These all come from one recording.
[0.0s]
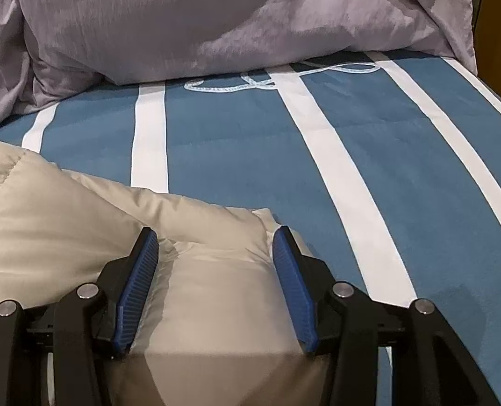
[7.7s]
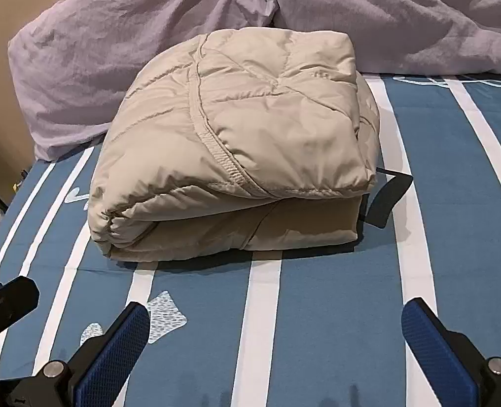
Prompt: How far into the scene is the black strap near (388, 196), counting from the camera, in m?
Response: 0.281m

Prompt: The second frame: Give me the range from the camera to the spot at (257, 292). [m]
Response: 0.259m

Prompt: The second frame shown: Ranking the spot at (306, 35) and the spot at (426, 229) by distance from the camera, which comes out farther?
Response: The spot at (306, 35)

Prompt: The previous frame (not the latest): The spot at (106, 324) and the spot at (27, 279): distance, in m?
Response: 0.050m

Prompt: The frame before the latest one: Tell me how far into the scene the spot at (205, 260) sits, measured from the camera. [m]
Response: 0.122m

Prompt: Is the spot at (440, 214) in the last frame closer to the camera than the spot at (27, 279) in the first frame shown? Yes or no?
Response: No

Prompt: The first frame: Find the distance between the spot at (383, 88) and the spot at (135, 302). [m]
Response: 0.281m

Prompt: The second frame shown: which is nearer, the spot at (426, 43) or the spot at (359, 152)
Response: The spot at (359, 152)

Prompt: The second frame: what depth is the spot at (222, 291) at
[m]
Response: 0.269m

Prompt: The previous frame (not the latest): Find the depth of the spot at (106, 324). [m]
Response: 0.067m

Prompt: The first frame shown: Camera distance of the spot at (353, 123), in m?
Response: 0.224m

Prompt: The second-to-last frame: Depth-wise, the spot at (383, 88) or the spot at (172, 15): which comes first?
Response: The spot at (172, 15)

